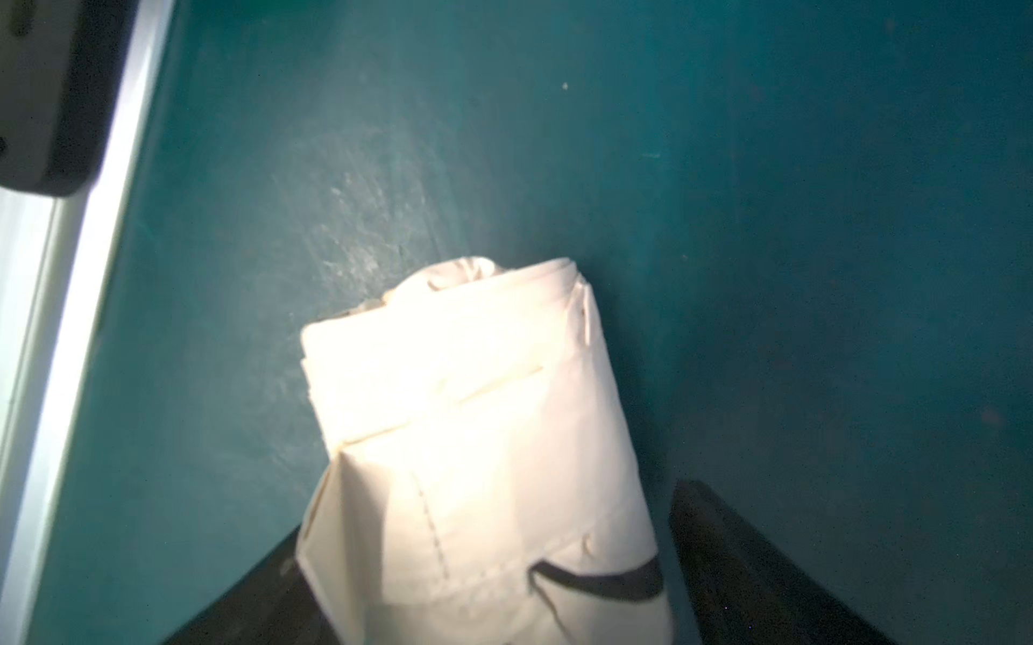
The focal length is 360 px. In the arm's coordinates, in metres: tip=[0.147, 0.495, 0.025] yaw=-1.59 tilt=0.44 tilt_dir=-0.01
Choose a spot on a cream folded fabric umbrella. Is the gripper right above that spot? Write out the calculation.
Cream folded fabric umbrella: at (464, 401)
Where the gripper would land: (518, 513)
Gap right in the image ≈ -0.010 m
Gap up in the image ≈ 0.036 m
Image right, in the arm's axes = (cos(yaw), sin(yaw)) = (cos(-1.59), sin(-1.59)) = (-0.019, -1.000)
Image up, in the arm's axes = (-sin(yaw), cos(yaw)) = (1.000, -0.019)
Move = gap right × image right + gap up × image up = -0.010 × (-0.019, -1.000) + 0.036 × (1.000, -0.019) = (0.036, 0.009) m
Target = tip + move = (0.147, 0.495) + (0.036, 0.009) = (0.183, 0.504) m
Length of the move = √(0.036² + 0.009²) = 0.037 m
Lined up (within 0.02 m)? 0.037 ≥ 0.02, so no
